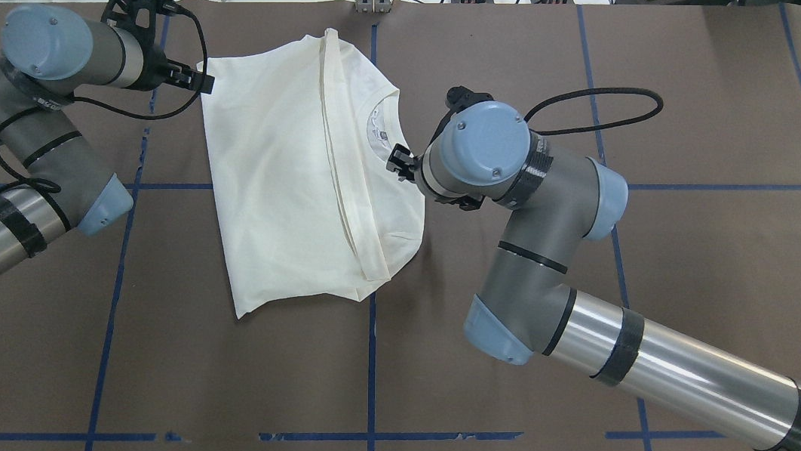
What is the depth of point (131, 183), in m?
0.895
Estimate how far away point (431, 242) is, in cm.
86.3
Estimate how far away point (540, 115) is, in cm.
95.0
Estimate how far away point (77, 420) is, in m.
0.760
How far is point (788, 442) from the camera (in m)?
0.474
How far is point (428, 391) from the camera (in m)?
0.784
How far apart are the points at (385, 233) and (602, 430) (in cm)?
43.7
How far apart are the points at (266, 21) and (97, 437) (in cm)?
78.1
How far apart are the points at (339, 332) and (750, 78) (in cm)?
88.9
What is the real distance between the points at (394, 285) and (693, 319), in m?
0.469
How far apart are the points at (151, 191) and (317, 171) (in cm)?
28.1
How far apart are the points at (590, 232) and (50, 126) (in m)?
0.615
